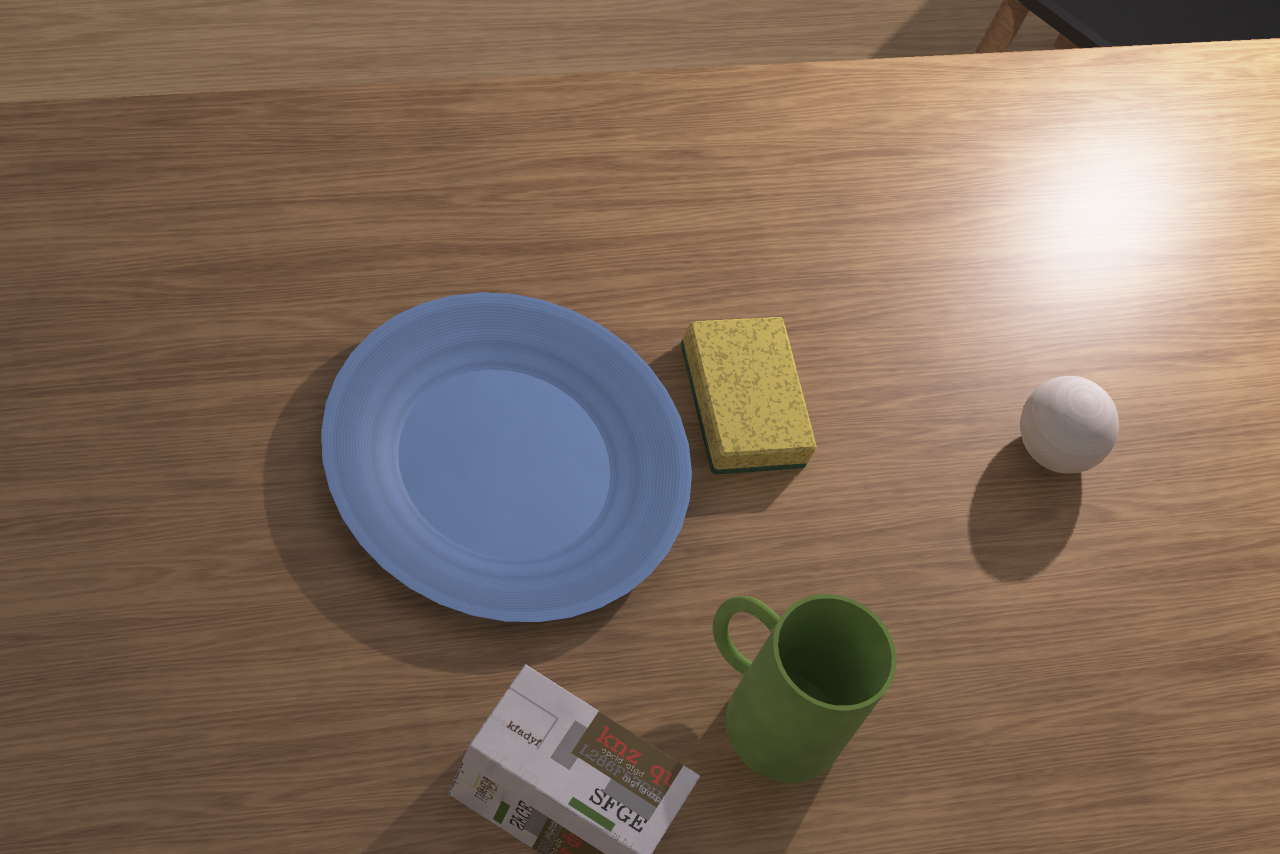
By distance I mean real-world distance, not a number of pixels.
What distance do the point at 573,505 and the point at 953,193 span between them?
407 millimetres

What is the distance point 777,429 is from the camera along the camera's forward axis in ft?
6.09

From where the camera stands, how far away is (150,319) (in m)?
1.82

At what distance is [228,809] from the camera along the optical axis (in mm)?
1664

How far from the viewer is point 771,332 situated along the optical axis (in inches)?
74.57

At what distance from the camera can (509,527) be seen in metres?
1.80

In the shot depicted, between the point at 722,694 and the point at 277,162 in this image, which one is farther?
the point at 277,162

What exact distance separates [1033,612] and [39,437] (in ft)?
2.17

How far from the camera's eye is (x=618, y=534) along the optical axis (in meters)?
1.81

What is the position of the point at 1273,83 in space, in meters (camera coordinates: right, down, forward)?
(0.489, -0.265, 2.154)

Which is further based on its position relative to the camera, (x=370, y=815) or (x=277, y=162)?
(x=277, y=162)

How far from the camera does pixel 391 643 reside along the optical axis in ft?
5.72

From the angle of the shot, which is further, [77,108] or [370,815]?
[77,108]

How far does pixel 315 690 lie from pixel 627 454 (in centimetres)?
27.1

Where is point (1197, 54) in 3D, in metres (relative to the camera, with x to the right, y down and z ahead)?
(0.429, -0.287, 2.151)

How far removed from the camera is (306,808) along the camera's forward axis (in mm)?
1676

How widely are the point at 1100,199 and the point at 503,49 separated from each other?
120.6 cm
